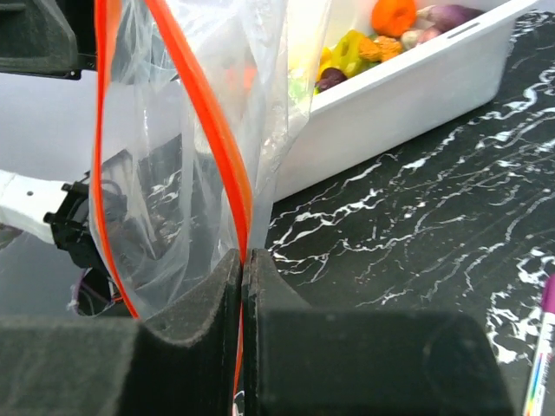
<question>I need the actual distance from pixel column 33, row 32 to pixel column 396, row 269, not the on-screen one. [centimeters]</question>
<answer>Just about 37.5 centimetres.</answer>
<question>Figure out whether pixel column 57, row 193 or pixel column 33, row 32 is nearer the camera.</question>
<answer>It looks like pixel column 33, row 32 is nearer.</answer>
<question>How far away does pixel column 396, row 269 sit from the point where this was shot, in centimeters?</question>
<answer>About 41.2 centimetres from the camera.</answer>
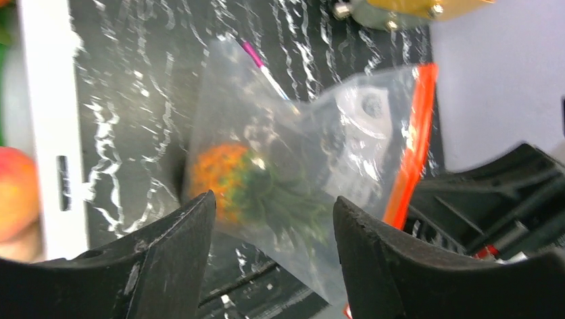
<question>I need the actual distance from pixel column 157, row 265 to pixel column 95, row 64, not the on-screen one. [centimeters]</question>
<answer>Just about 32.7 centimetres.</answer>
<question>Figure out whether pixel column 157, row 265 or pixel column 144, row 82 is nearer the camera.</question>
<answer>It looks like pixel column 157, row 265 is nearer.</answer>
<question>How far away does pixel column 224, row 98 sit from the point where this was shot, in centimeters?</question>
<answer>About 40.6 centimetres from the camera.</answer>
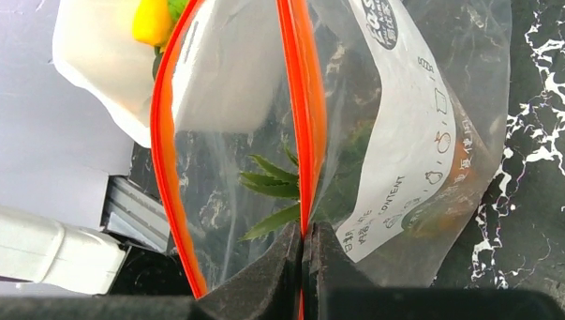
<question>I need the actual distance from pixel column 64, row 91 to pixel column 468, row 198, not the on-screen one. [centimeters]</question>
<answer>Just about 61.7 centimetres.</answer>
<question>Figure out whether pixel column 141, row 295 or pixel column 29, row 209 is nearer the camera.</question>
<answer>It looks like pixel column 141, row 295 is nearer.</answer>
<question>How far away does pixel column 64, row 91 sit from the point where this was shot, in centimeters?</question>
<answer>About 66.9 centimetres from the camera.</answer>
